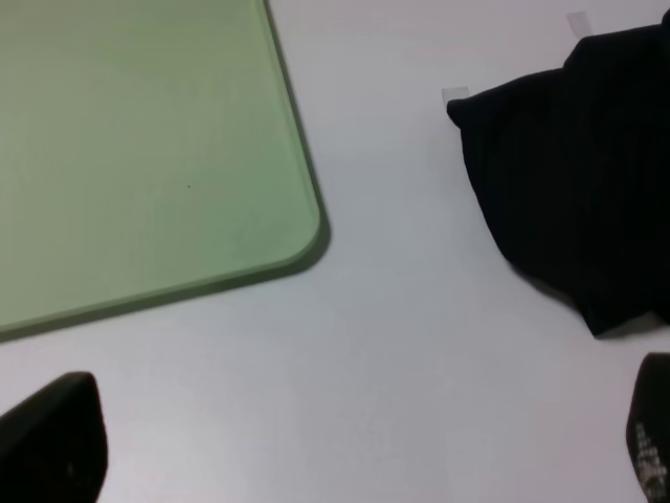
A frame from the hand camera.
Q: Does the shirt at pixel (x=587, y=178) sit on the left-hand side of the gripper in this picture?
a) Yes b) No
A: b
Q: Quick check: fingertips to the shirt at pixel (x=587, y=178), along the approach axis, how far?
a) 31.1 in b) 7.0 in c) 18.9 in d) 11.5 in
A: d
